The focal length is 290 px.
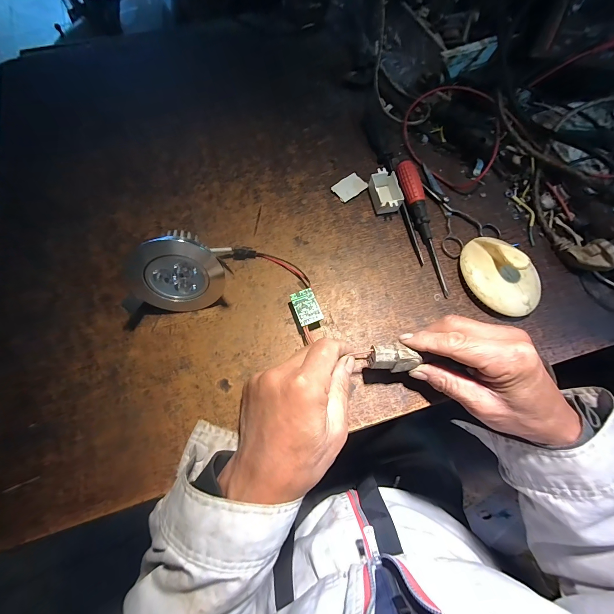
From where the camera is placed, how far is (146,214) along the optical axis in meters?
0.326

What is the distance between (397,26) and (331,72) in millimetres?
107

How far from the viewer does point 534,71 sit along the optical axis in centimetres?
35.6

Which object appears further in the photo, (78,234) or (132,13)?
(132,13)

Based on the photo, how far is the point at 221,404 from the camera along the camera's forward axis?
0.266 metres

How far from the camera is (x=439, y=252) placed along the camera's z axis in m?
0.327

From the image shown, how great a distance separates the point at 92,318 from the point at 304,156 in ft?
0.985

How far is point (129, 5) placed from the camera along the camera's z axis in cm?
134.6

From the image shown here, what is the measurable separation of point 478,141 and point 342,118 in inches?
6.77

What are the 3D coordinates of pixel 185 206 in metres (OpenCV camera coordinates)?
(-0.140, -0.116, 0.331)

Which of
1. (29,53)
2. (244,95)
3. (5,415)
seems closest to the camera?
(5,415)

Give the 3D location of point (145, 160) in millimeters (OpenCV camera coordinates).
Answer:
(-199, -180, 352)

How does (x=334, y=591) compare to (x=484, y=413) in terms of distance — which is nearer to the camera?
(x=484, y=413)

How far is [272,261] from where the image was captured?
1.028 feet

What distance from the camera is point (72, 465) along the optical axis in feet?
0.802

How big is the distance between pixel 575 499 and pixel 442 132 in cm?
41.6

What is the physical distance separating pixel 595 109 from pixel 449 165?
201 mm

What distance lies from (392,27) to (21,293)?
563 millimetres

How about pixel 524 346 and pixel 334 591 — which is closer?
pixel 524 346

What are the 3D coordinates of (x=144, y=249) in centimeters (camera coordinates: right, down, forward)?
(-13.9, -4.9, 24.5)

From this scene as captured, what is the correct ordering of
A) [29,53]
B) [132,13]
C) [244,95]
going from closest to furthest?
[244,95] < [29,53] < [132,13]

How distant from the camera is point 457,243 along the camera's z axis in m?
0.329

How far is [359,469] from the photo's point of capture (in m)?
0.480
